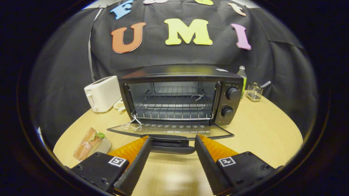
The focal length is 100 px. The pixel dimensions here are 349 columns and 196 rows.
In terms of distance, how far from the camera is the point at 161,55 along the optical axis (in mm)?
631

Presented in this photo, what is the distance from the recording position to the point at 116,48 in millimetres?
569

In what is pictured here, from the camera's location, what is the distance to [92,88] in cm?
32.1

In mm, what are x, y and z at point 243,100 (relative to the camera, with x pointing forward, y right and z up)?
(430, 376, -14)

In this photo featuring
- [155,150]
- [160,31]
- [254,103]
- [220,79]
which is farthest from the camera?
[160,31]

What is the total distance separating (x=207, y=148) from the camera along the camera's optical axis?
9.6 centimetres

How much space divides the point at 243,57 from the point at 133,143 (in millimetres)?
918

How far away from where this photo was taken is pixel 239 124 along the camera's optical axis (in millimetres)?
273

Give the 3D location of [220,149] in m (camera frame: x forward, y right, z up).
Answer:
(0.089, 0.054, -0.070)

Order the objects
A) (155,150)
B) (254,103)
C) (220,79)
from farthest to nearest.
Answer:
(254,103) > (220,79) > (155,150)

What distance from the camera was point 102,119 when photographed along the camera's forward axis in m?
0.32

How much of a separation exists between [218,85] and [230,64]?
600 mm

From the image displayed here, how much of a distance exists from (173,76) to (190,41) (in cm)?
57.1

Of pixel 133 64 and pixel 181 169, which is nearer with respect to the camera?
pixel 181 169

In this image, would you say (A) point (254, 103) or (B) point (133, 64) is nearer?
(A) point (254, 103)

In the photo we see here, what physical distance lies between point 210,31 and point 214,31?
39mm

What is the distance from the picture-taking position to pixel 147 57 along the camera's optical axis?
63.2 centimetres

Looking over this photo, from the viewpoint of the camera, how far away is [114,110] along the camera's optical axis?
1.335 ft

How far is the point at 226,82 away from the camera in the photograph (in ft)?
0.67

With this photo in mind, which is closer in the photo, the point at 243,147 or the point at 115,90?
the point at 243,147

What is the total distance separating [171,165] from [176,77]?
229 mm

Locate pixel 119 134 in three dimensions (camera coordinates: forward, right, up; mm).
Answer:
(255, -179, -136)

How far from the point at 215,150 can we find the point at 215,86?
0.17 meters
